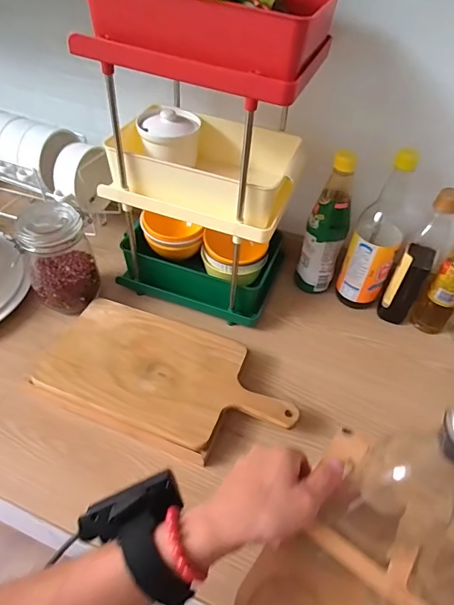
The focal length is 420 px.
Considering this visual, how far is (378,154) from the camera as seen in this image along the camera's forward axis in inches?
27.03

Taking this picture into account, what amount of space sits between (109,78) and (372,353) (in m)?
0.57

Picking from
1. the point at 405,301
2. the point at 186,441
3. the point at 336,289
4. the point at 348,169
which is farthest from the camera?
the point at 336,289

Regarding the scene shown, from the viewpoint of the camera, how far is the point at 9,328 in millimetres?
688

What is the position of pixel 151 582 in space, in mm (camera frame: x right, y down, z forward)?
(-51, 189, 277)

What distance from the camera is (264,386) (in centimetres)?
64.4

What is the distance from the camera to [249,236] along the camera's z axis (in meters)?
0.57

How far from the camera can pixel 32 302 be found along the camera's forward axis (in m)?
0.71

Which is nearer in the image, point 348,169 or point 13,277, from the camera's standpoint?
point 348,169

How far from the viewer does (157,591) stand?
281mm

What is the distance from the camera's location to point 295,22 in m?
0.41

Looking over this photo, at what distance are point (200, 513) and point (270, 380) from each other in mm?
385

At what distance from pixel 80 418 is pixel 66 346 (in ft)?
0.35

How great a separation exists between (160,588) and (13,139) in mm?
702

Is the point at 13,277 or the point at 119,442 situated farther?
the point at 13,277

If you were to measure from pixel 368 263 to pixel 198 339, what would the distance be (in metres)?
0.30

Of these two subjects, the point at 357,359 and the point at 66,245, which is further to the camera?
the point at 357,359

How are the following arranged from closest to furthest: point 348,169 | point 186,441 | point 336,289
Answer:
point 186,441 < point 348,169 < point 336,289

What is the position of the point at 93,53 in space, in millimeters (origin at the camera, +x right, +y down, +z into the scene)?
(-151, -282, 484)

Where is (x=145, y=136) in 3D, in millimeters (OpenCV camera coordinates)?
(-121, -248, 633)

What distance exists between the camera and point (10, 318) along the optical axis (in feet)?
2.28

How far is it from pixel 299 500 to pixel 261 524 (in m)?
0.03

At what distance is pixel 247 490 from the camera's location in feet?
0.96
